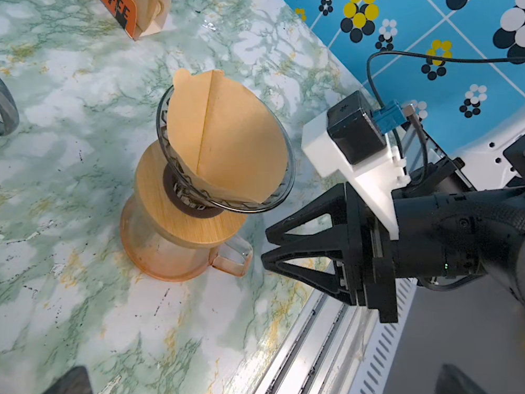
### To slide the amber server located at (161,257) toward the dripper located at (256,205), which way do I push it, right or left, from the camera's view?
right

### If the frame were rotated by one half-turn, where would the amber server located at (161,257) sit relative to the dripper located at (256,205), right or left?
right

